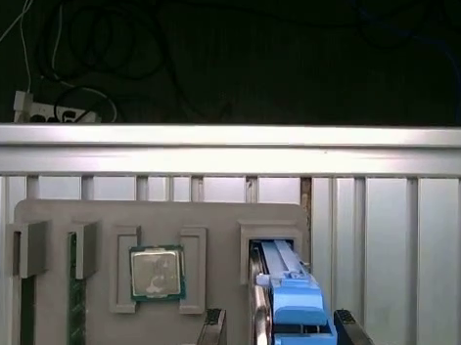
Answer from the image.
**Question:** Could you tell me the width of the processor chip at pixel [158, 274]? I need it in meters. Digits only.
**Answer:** 0.036

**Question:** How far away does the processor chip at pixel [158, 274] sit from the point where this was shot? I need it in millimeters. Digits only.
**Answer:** 261

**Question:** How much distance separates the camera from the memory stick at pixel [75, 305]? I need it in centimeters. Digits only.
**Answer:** 25.5

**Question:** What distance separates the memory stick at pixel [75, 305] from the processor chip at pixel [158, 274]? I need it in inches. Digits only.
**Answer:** 2.2

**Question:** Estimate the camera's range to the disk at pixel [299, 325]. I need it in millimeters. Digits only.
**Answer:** 129

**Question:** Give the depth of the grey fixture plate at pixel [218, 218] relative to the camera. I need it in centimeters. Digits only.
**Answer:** 27.5

